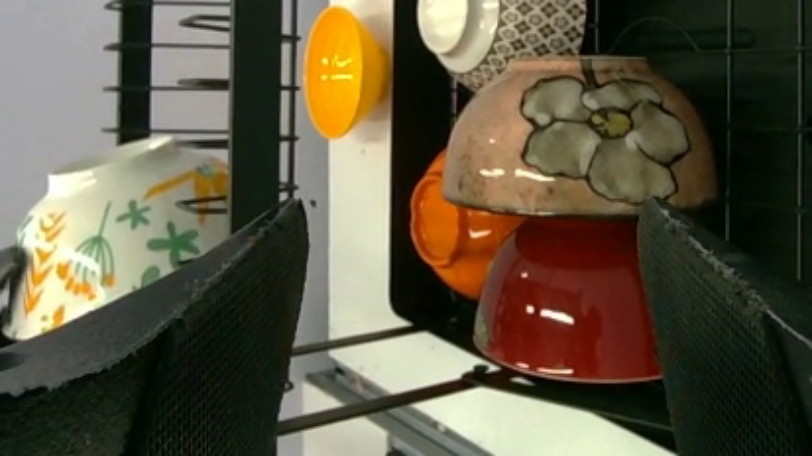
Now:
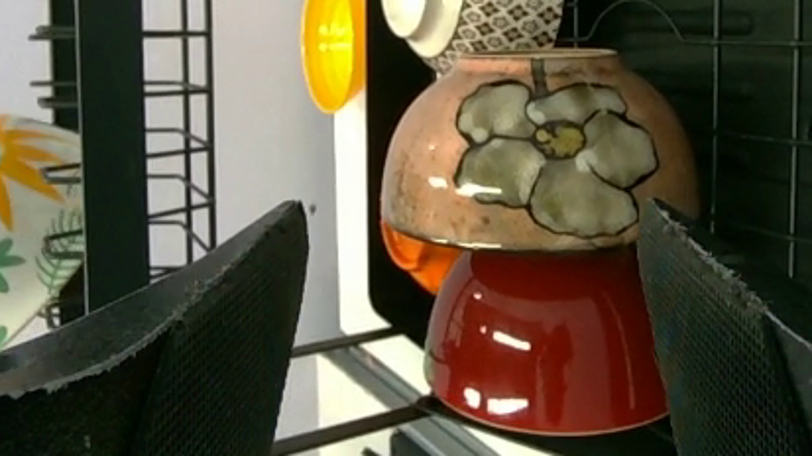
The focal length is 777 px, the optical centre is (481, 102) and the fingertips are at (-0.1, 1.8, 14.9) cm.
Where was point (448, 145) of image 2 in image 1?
[514, 128]
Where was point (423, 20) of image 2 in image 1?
[462, 38]
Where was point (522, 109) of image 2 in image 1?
[577, 98]
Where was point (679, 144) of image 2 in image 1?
[702, 134]
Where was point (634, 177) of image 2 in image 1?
[672, 155]
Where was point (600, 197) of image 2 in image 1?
[646, 170]
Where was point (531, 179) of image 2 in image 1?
[589, 155]
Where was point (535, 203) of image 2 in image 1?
[593, 175]
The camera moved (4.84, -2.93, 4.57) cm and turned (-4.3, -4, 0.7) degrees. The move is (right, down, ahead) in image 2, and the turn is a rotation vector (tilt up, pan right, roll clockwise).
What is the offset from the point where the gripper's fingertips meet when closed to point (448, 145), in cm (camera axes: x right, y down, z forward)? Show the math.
Match in image 1: (514, 128)
Lens distortion: small
Without the rotation = (514, 128) rotated by (4.3, 4, -0.7) degrees = (569, 69)
Disparity in x = 569 − 448 = 121 px
Pixels from centre = 569 − 481 = 88 px
Depth = (focal length × move right − pixels from centre × move ahead) / disparity = (777 × 4.84 − 88 × 4.57) / 121 = (3760.68 − 402.16) / 121 = 3358.52 / 121 = 27.8 cm
Right of the camera = (x − centre x) × depth / focal length = (448 − 481) × 27.8 / 777 = -1.2 cm
Down from the camera = (y − centre y) × depth / focal length = (145 − 102) × 27.8 / 777 = 1.5 cm
From the fingertips = (right, down, depth) − fingertips = (-1.2, 1.5, 27.8) − (-0.1, 1.8, 14.9) = (-1.1, -0.3, 12.9) cm
Between the fingers? no
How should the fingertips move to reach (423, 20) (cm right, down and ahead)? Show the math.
Match in image 1: (462, 38)
Lens distortion: small
Without the rotation = (462, 38) rotated by (4.3, 4, -0.7) degrees = (515, -21)
Disparity in x = 515 − 423 = 92 px
Pixels from centre = 515 − 481 = 34 px
Depth = (focal length × move right − pixels from centre × move ahead) / disparity = (777 × 4.84 − 34 × 4.57) / 92 = (3760.68 − 155.38) / 92 = 3605.3 / 92 = 39.2 cm
Right of the camera = (x − centre x) × depth / focal length = (423 − 481) × 39.2 / 777 = -2.9 cm
Down from the camera = (y − centre y) × depth / focal length = (20 − 102) × 39.2 / 777 = -4.1 cm
From the fingertips = (right, down, depth) − fingertips = (-2.9, -4.1, 39.2) − (-0.1, 1.8, 14.9) = (-2.8, -5.9, 24.3) cm
Between the fingers? no
